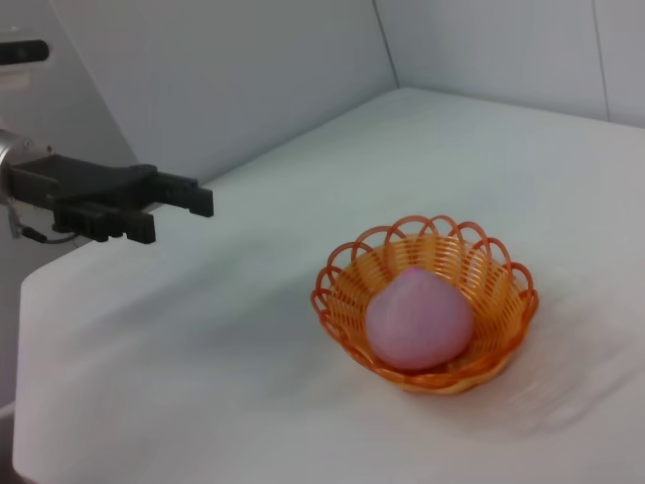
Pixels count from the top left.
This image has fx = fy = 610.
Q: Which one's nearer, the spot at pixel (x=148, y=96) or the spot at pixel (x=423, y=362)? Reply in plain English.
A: Between the spot at pixel (x=423, y=362) and the spot at pixel (x=148, y=96), the nearer to the camera turns out to be the spot at pixel (x=423, y=362).
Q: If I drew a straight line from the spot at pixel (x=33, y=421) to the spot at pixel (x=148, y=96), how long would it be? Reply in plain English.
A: The straight-line distance between the spot at pixel (x=33, y=421) and the spot at pixel (x=148, y=96) is 0.458 meters.
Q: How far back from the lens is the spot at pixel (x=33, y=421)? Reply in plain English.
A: The range from the camera to the spot at pixel (x=33, y=421) is 0.502 meters.
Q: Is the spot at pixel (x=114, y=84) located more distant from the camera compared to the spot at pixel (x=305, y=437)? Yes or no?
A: Yes
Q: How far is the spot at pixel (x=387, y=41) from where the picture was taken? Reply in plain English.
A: The distance from the camera to the spot at pixel (x=387, y=41) comes out to 0.904 meters.
